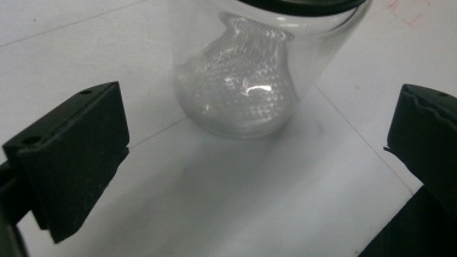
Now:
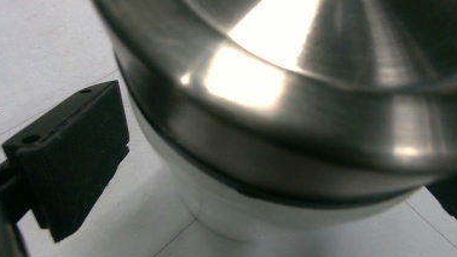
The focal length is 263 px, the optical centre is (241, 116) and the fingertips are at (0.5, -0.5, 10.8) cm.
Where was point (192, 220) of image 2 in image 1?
[185, 117]
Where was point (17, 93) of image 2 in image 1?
[51, 7]
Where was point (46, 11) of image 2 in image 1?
out of view
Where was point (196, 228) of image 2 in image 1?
[187, 125]
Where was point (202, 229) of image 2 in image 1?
[191, 126]
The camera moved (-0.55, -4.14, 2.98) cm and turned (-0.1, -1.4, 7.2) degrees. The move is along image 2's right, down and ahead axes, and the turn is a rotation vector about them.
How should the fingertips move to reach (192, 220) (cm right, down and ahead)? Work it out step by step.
Same point in image 1: (185, 117)
Lens distortion: small
Corrected for the turn = (185, 117) rotated by (0.1, 1.4, -7.2) degrees = (192, 123)
Disparity in y = 123 − 220 = -97 px
Pixels from centre = 123 − 116 = 7 px
Depth = (focal length × move down − pixels from centre × move ahead) ÷ disparity = (263 × (-4.14) − 7 × 2.98) ÷ (-97) = (-1088.82 − 20.86) ÷ (-97) = -1109.68 ÷ (-97) = 11.4 cm
Right of the camera = (x − centre x) × depth ÷ focal length = (192 − 241) × 11.4 ÷ 263 = -2.1 cm
Down from the camera = (y − centre y) × depth ÷ focal length = (220 − 116) × 11.4 ÷ 263 = 4.5 cm
From the fingertips = (right, down, depth) − fingertips = (-2.1, 4.5, 11.4) − (0.5, -0.5, 10.8) = (-2.6, 5.0, 0.6) cm
Between the fingers? no
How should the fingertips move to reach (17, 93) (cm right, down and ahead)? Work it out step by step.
Same point in image 1: (51, 7)
Lens distortion: small
Corrected for the turn = (51, 7) rotated by (0.1, 1.4, -7.2) degrees = (49, 32)
Disparity in y = 32 − 93 = -61 px
Pixels from centre = 32 − 116 = -84 px
Depth = (focal length × move down − pixels from centre × move ahead) ÷ disparity = (263 × (-4.14) − (-84) × 2.98) ÷ (-61) = (-1088.82 − (-250.32)) ÷ (-61) = -838.5 ÷ (-61) = 13.7 cm
Right of the camera = (x − centre x) × depth ÷ focal length = (17 − 241) × 13.7 ÷ 263 = -11.7 cm
Down from the camera = (y − centre y) × depth ÷ focal length = (93 − 116) × 13.7 ÷ 263 = -1.2 cm
From the fingertips = (right, down, depth) − fingertips = (-11.7, -1.2, 13.7) − (0.5, -0.5, 10.8) = (-12.2, -0.7, 2.9) cm
Between the fingers? no
